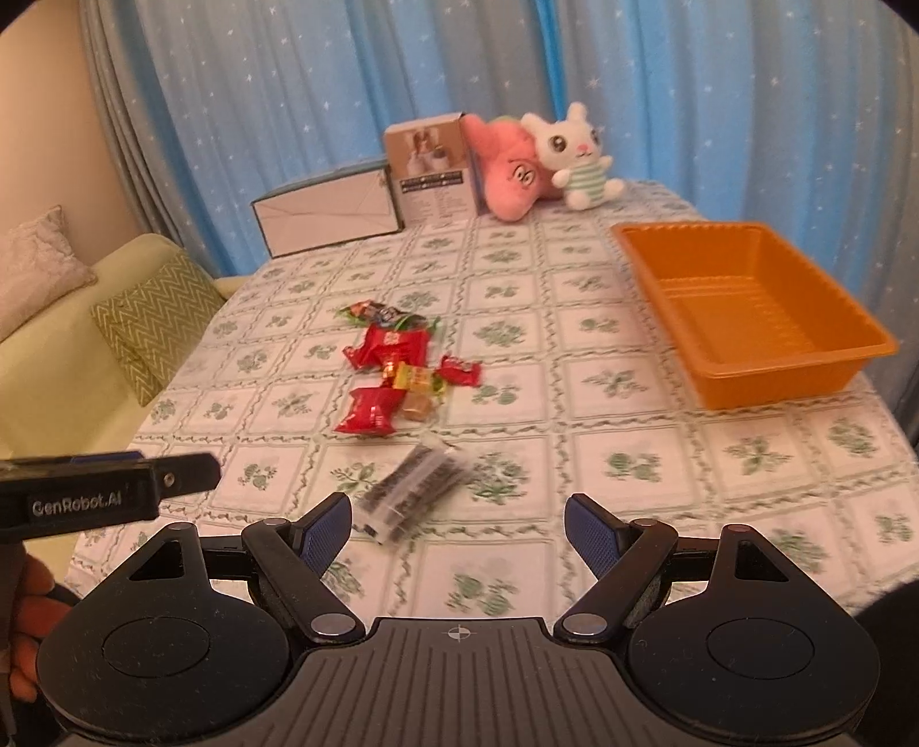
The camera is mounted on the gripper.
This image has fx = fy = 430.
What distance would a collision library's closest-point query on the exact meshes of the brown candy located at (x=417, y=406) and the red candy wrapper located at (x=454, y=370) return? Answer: 2.4cm
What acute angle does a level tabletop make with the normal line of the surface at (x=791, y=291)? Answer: 13°
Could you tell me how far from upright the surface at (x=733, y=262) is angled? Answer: 17°
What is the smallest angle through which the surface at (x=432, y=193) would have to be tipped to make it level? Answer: 88°
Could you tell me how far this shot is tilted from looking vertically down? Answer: 51°
